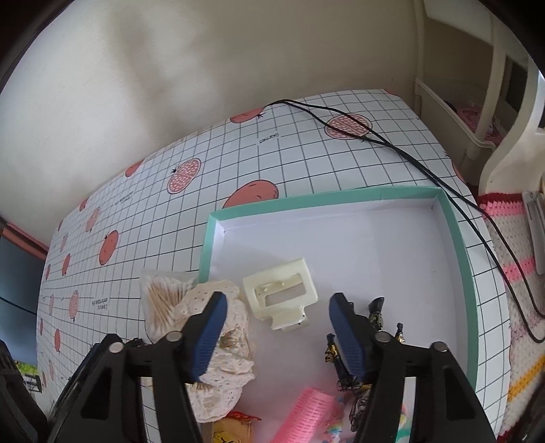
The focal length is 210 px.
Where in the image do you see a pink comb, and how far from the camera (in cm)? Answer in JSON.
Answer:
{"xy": [303, 412], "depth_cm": 10.8}

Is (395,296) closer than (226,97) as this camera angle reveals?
Yes

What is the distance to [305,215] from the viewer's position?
7.82 inches

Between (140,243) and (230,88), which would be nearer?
(140,243)

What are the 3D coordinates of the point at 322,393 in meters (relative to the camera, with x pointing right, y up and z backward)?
(0.032, -0.107, -0.116)

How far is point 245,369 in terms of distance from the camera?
0.422 feet

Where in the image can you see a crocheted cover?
(521, 290)

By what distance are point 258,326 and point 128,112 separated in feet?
1.693

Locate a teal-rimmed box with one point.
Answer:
(463, 259)

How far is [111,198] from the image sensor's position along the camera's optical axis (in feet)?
1.231

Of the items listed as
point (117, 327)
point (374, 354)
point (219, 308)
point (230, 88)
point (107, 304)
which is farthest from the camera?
point (230, 88)

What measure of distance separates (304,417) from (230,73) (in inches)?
19.47

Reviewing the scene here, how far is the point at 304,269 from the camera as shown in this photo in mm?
152

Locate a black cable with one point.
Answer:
(392, 147)

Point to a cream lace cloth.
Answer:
(221, 341)

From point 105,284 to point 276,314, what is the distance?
31.5 cm

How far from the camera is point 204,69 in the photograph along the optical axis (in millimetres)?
283

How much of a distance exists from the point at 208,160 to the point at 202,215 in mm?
105

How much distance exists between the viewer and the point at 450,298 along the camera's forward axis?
0.131m

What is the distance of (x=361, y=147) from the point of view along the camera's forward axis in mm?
228

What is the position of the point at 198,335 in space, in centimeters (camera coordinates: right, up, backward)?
(-3.2, -3.9, -7.5)

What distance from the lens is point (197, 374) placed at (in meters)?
0.063
